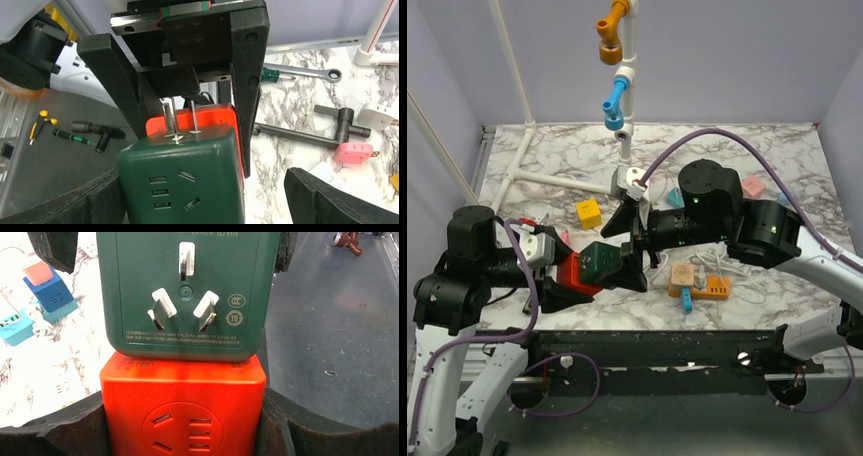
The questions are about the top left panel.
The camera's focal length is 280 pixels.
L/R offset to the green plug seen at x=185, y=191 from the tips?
Left: 0.9 centimeters
